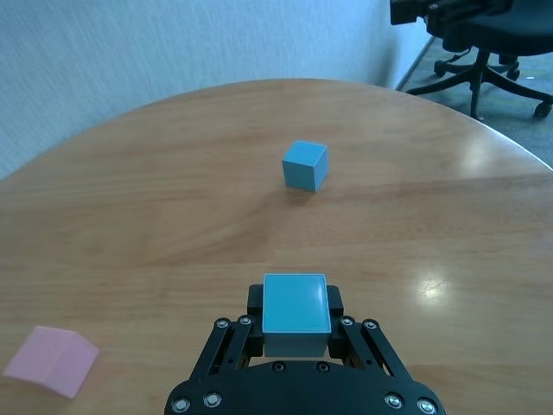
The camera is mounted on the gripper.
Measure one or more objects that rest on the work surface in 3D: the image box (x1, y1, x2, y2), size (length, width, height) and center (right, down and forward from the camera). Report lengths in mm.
- pink cube: [3, 326, 99, 398], [31, 30, 31], [-136, 97, 207] mm

